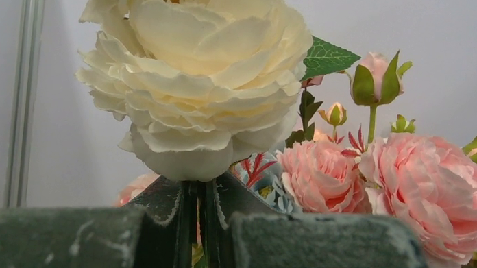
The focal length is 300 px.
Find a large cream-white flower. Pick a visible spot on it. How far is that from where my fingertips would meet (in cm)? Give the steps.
Where the fingertips would meet: at (202, 151), depth ≈ 14.9 cm
Large cream-white flower: at (198, 84), depth ≈ 7.2 cm
Forward = object depth - fingertip depth = 7.2 - 14.9 = -7.7 cm
Right of the fingertips ≈ 0.1 cm
Down from the fingertips ≈ -2.7 cm
Total distance = √(forward² + right² + down²) = √((-7.7)² + 0.1² + (-2.7)²) = 8.2 cm
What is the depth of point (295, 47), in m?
0.085
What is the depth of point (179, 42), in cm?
7.8
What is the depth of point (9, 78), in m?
0.652
